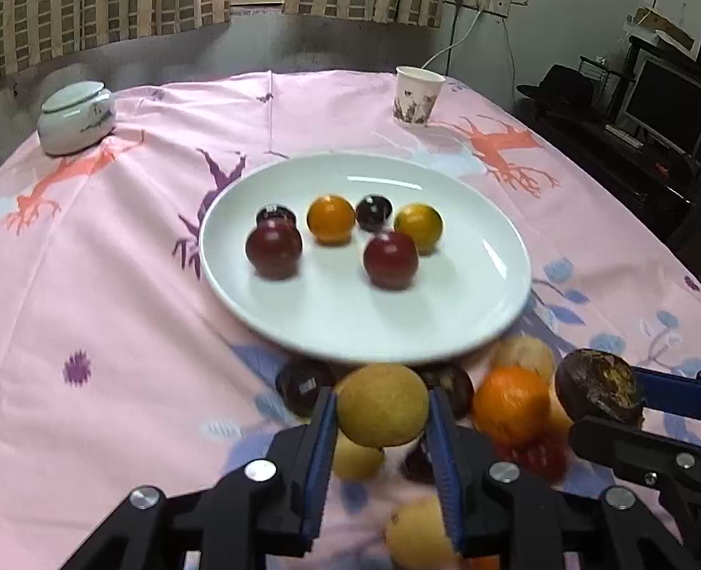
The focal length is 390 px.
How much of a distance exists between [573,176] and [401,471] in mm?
469

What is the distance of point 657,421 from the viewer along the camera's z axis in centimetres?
20.9

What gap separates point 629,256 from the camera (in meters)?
0.342

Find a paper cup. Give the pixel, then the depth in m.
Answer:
[419,97], 0.503 m

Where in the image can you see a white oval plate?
(444, 315)

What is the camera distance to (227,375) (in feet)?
0.748

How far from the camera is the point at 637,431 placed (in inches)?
4.02

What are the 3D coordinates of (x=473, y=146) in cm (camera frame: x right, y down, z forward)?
(16.7, -19.3, 49.6)

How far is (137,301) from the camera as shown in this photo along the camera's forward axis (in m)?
0.265

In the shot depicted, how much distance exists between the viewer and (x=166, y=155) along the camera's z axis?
43.2 cm

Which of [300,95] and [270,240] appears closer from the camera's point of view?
[270,240]

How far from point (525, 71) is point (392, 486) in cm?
153.9

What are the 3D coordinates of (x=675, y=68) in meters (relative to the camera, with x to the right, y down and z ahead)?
(1.209, -0.855, 0.908)

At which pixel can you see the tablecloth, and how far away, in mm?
(64, 341), 231 mm

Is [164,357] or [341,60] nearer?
[164,357]

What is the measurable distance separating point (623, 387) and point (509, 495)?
0.314ft

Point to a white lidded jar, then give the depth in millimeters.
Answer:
[75,117], 422 millimeters

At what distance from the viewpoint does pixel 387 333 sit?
0.256 metres

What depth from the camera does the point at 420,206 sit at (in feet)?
1.001

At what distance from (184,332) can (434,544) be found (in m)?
0.200

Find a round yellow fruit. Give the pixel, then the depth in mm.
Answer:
(382, 413), 108 mm
